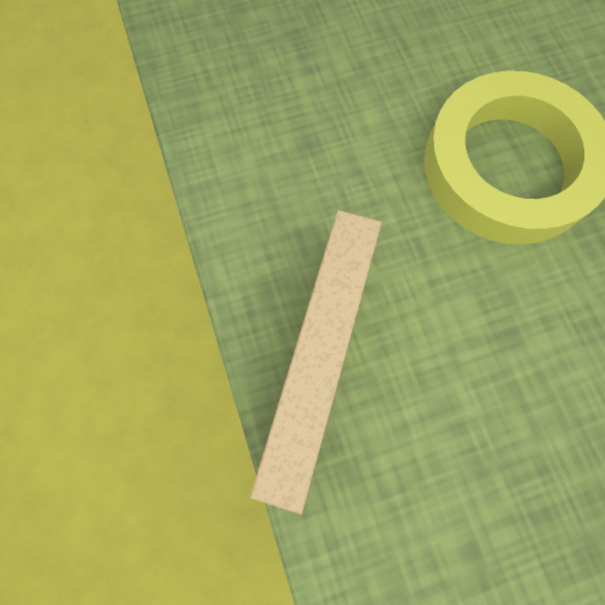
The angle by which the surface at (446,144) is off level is 0°.
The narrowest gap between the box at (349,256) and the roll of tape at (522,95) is 0.07 metres.
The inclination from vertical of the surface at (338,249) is 90°.
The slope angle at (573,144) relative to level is 90°.
